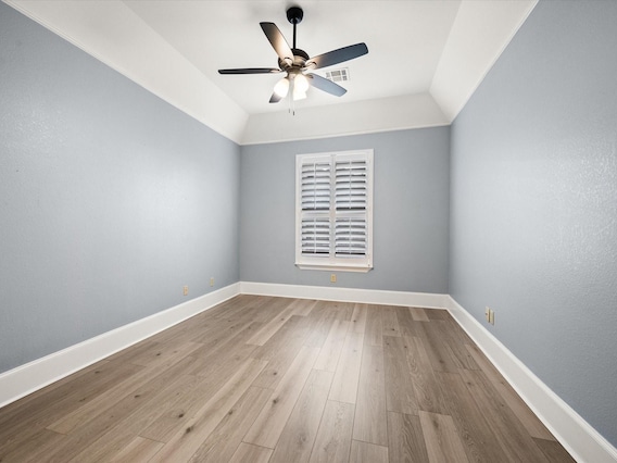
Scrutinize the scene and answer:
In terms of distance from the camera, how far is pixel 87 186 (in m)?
2.13

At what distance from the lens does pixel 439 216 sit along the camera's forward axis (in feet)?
13.1

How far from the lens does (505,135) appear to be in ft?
7.31

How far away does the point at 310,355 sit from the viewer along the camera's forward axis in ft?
7.88

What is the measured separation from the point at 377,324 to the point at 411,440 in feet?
6.05

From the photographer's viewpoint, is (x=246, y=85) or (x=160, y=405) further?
(x=246, y=85)

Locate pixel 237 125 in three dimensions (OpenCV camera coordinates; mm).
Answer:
(-1124, -1655, 4285)

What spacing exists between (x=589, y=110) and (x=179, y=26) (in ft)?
9.60

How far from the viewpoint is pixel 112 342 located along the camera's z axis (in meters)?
2.33

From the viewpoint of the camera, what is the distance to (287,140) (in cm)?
452

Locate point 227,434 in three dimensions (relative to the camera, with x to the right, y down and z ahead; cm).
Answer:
(-43, 106, 143)

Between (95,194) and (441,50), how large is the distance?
350 cm

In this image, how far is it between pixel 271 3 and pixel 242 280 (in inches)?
146

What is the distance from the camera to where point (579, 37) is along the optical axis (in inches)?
56.7

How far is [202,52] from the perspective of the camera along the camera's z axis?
2769mm

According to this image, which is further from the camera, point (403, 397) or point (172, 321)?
point (172, 321)

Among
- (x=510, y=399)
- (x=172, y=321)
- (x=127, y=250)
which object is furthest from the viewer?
(x=172, y=321)

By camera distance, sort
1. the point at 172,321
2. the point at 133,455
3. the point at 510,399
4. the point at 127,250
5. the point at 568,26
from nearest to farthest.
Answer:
the point at 133,455 → the point at 568,26 → the point at 510,399 → the point at 127,250 → the point at 172,321

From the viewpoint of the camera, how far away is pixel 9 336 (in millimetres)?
1640

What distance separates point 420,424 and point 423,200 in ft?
10.0

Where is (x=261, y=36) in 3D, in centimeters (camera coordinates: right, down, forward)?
(-45, -181, 256)

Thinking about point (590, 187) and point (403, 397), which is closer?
point (590, 187)

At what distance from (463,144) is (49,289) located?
13.5 ft
